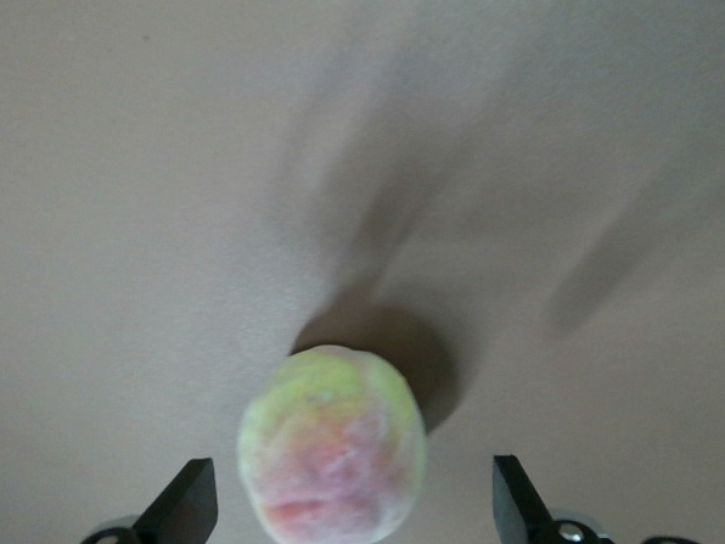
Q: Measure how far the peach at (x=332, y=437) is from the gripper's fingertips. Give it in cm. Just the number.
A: 1.6
